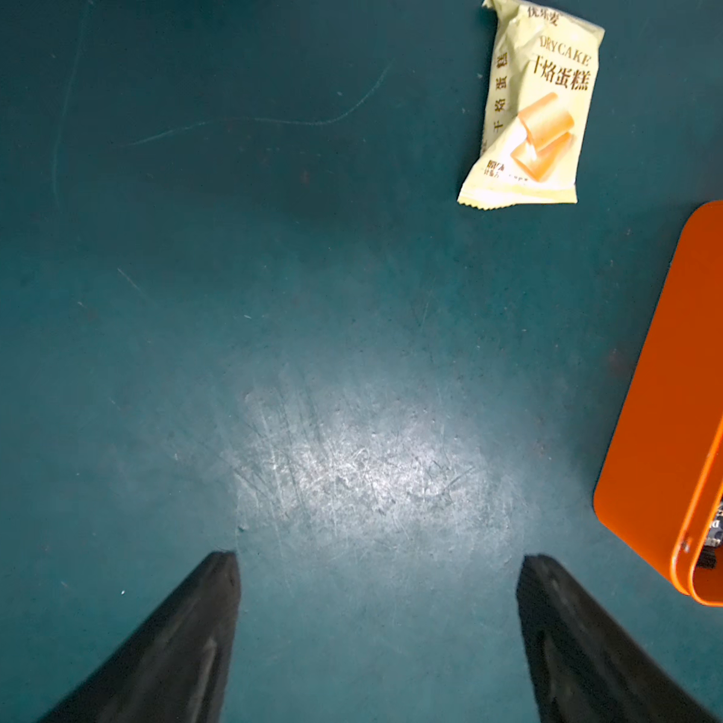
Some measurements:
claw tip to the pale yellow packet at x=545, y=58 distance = 18.5 centimetres
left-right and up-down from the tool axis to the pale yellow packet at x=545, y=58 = right by 6.5 centimetres; up by 11.3 centimetres
